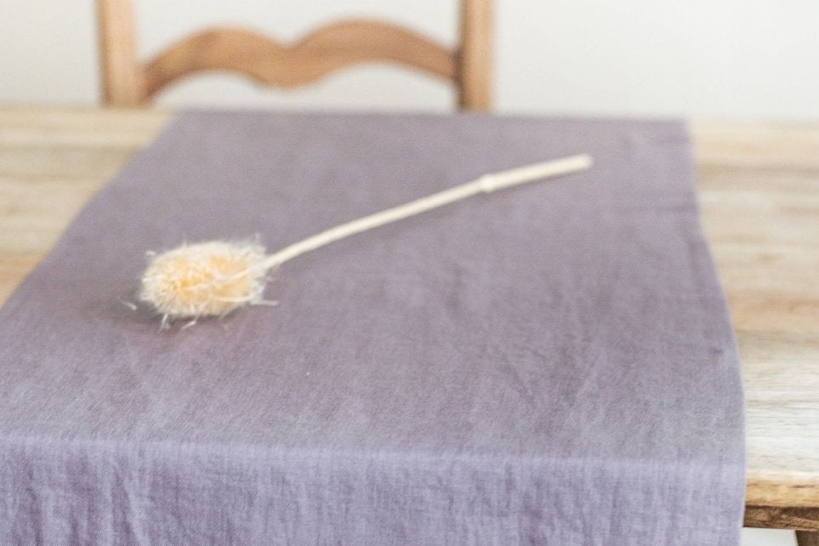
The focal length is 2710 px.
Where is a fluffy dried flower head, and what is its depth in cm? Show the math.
Position in the image: (204, 280)
Edges: (138, 292), (265, 268)
Size in pixels = sqrt((265 - 138)^2 + (292 - 268)^2) = 129 px
Physical size ≈ 7.6 cm
Depth = focal length * physical size / size in pixels = 2710 * 7.6 / 129 = 159.7 cm
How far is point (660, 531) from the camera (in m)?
1.43
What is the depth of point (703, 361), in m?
1.55
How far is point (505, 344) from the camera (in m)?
1.57
